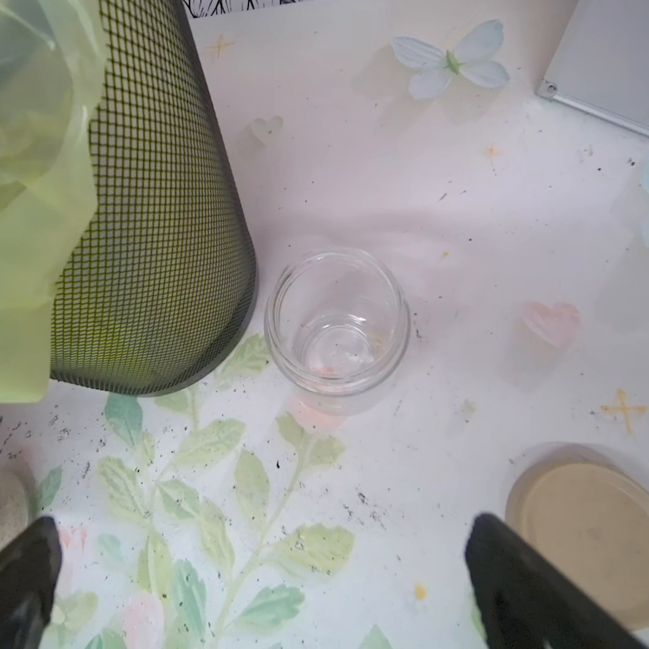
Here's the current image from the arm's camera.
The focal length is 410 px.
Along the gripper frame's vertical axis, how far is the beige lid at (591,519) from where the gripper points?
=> Down by 13.2 cm
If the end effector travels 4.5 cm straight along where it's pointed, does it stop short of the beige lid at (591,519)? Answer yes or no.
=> Yes
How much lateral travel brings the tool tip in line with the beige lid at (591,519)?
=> Right by 19.4 cm
